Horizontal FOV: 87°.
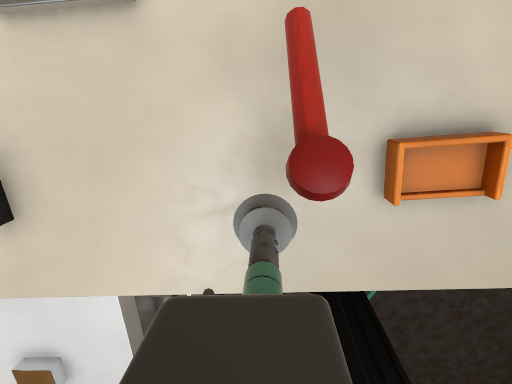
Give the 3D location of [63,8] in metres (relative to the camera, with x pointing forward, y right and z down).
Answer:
(0.224, -0.159, -0.152)

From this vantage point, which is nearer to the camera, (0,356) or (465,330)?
(0,356)

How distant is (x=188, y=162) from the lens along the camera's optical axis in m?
0.259

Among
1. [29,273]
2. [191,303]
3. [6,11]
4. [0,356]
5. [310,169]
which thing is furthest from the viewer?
[0,356]

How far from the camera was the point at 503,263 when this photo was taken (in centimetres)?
27.6

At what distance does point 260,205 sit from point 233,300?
0.129 m

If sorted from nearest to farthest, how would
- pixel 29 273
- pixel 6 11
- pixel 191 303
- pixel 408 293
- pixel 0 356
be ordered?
pixel 191 303, pixel 6 11, pixel 29 273, pixel 0 356, pixel 408 293

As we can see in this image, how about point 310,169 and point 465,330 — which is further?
point 465,330

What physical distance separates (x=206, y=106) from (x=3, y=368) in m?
0.734

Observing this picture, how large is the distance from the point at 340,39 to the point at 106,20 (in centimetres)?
19.4

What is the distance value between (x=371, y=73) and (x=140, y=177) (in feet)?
0.757

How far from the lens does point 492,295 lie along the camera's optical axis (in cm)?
125.8

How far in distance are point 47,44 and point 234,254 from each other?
0.255 meters

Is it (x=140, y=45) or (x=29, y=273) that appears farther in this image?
(x=29, y=273)

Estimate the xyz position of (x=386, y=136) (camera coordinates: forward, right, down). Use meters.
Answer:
(0.243, 0.117, -0.050)

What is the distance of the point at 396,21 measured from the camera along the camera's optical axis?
216 mm

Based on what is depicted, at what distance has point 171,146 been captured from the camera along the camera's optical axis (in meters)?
0.255

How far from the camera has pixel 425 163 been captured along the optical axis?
0.243 m

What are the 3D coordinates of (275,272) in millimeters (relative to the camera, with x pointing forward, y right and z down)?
(124, 9, 37)

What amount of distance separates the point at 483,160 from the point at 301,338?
0.283 m

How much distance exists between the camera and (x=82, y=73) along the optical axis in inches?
9.41

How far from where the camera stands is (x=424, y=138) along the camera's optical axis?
22.9 centimetres

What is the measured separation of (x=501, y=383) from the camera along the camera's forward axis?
1416 mm
